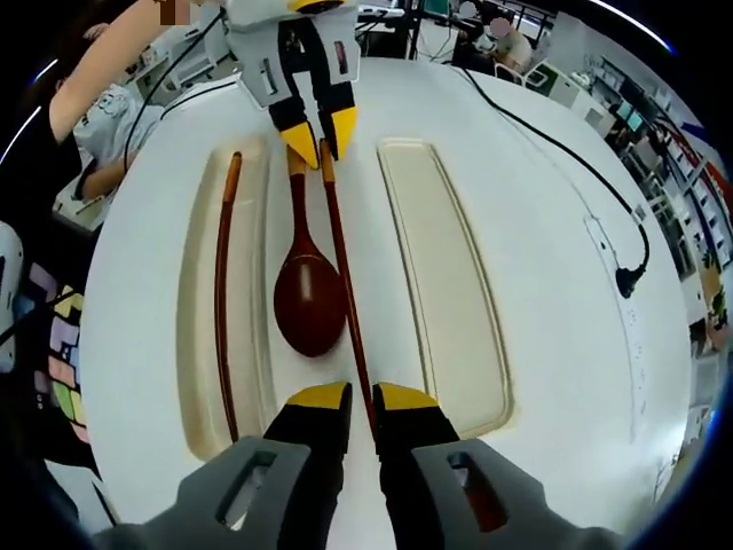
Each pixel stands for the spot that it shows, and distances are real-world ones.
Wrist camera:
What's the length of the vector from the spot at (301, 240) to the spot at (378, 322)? 6.9 cm
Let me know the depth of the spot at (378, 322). 13.6 cm
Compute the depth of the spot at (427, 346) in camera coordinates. 13.2 cm
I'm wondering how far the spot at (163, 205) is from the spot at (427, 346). 25.5 cm
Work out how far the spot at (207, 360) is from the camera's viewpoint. 11.8 cm
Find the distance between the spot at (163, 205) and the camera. 16.6 cm
